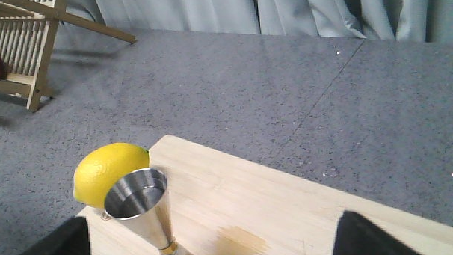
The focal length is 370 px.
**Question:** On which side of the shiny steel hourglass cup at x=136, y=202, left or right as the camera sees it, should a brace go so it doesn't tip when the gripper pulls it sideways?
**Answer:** right

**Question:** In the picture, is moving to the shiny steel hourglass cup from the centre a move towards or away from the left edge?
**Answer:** towards

